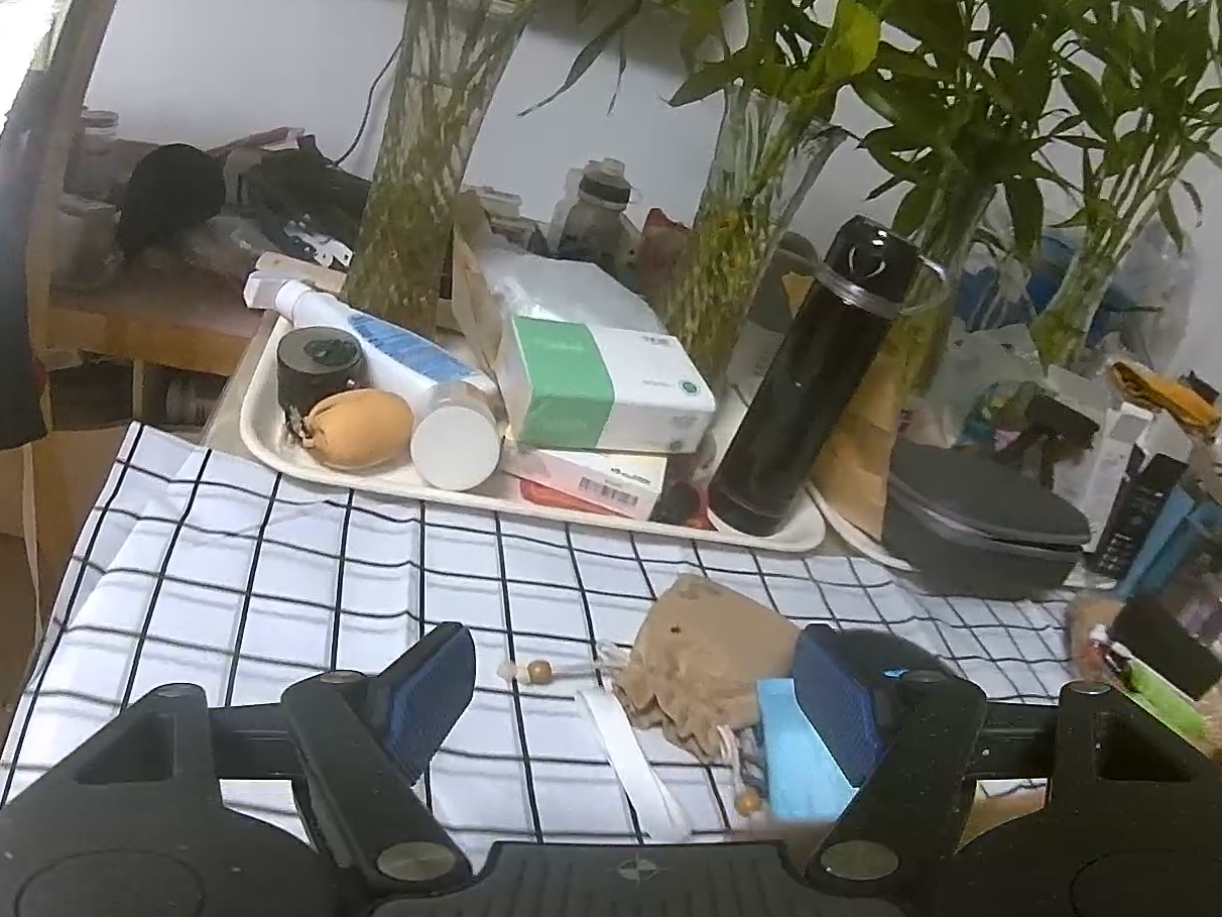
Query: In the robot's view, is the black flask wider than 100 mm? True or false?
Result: false
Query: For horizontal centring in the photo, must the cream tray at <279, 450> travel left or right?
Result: right
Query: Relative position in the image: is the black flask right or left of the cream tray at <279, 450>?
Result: right
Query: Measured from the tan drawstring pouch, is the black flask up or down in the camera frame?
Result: up
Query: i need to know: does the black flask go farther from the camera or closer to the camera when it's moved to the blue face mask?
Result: closer
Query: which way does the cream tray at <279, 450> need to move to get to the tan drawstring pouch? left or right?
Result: right
